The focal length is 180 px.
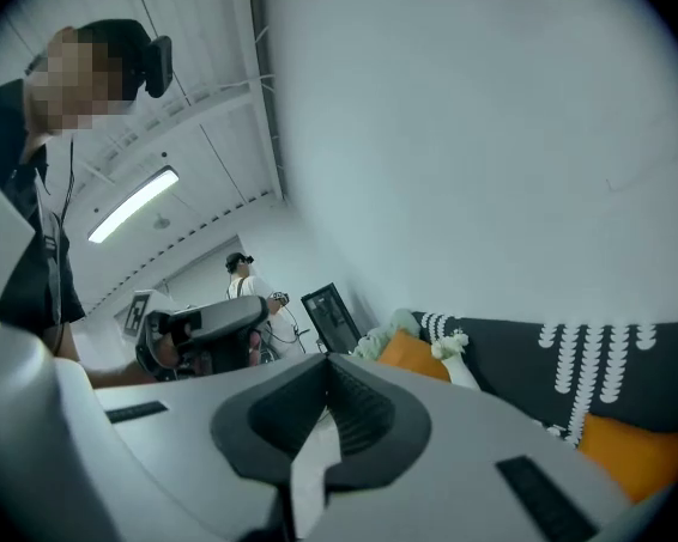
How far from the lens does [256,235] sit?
9.859ft

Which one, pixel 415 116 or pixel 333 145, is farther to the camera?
pixel 333 145

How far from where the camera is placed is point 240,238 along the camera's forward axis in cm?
298.5

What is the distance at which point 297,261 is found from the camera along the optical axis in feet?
9.575

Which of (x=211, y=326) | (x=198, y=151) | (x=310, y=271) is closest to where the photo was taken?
(x=211, y=326)

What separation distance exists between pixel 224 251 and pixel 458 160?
370.0cm

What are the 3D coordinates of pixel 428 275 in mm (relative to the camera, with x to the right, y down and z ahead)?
(424, 24, 815)

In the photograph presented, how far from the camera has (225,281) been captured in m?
3.007

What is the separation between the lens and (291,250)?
2955 millimetres

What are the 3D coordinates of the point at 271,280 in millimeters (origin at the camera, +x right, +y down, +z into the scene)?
(-1108, 161, 2849)

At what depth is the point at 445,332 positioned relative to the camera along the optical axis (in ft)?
2.508

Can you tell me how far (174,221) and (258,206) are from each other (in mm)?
1492

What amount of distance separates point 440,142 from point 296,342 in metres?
1.702

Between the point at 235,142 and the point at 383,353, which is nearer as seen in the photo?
the point at 383,353

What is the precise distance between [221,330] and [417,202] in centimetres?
74.8

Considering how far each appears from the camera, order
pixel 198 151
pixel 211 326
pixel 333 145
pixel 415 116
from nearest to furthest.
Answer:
pixel 211 326
pixel 415 116
pixel 333 145
pixel 198 151

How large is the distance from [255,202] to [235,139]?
1.559m

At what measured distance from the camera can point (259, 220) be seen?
3059 millimetres

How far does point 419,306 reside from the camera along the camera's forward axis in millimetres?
998

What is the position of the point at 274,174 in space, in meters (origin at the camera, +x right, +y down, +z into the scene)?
(-0.976, -1.487, 2.472)

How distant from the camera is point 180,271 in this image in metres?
2.913

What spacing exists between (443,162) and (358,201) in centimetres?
63.6

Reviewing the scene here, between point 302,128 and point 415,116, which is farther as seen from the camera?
point 302,128
